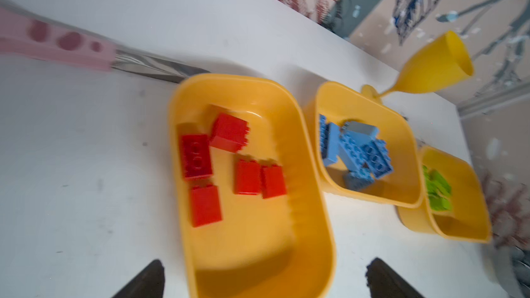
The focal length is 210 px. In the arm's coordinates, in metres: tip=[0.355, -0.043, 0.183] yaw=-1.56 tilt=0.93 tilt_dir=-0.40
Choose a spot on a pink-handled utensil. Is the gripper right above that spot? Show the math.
Pink-handled utensil: pixel (36, 39)
Where the gripper would land: (190, 249)
Error right in the picture ≈ -0.159 m
Error up in the picture ≈ 0.169 m
Picture right, in the arm's axes = (cos(yaw), sin(yaw)) = (cos(-1.56), sin(-1.56)) = (0.011, -1.000)
Picture up, in the arm's axes = (-sin(yaw), cos(yaw)) = (1.000, 0.011)
Move = error right * picture right + error up * picture up = -0.159 * (0.011, -1.000) + 0.169 * (1.000, 0.011) = (0.167, 0.161) m
Target = tip + move = (0.355, -0.043) + (0.167, 0.161) = (0.522, 0.118) m
Distance to move = sqrt(0.167^2 + 0.161^2) = 0.232 m
Lined up (within 0.02 m)? 0.232 >= 0.02, so no
